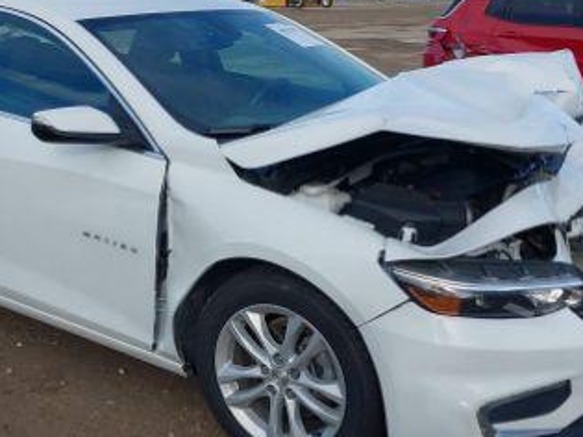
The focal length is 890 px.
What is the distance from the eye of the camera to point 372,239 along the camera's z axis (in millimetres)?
2803

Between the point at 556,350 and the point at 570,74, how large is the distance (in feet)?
6.27

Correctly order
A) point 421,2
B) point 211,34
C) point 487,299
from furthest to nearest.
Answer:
point 421,2 > point 211,34 > point 487,299

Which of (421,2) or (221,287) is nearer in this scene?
(221,287)

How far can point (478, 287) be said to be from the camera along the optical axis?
2716mm

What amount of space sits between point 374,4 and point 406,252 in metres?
48.2

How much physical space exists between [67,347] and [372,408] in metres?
1.76

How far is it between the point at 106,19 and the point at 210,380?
1.57 metres

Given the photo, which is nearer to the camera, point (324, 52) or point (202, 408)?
point (202, 408)

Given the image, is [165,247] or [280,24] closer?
[165,247]

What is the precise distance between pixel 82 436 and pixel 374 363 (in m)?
1.25

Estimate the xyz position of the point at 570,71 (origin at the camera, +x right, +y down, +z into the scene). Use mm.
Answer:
(1319, -699, 4288)

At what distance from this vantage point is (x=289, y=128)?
3110 millimetres

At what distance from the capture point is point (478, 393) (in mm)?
2728

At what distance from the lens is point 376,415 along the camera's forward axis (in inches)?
113

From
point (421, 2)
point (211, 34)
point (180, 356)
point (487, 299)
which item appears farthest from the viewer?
point (421, 2)

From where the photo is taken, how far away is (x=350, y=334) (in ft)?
9.27

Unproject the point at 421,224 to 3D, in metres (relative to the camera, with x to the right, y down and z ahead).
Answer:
(0.42, 0.02, 2.93)

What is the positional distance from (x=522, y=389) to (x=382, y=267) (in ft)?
1.82

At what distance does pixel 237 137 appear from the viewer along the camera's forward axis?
3.26m

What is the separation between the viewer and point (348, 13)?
36.6 m

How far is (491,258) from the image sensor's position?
2980mm

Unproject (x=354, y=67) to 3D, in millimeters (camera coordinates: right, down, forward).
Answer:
(306, -741, 4368)
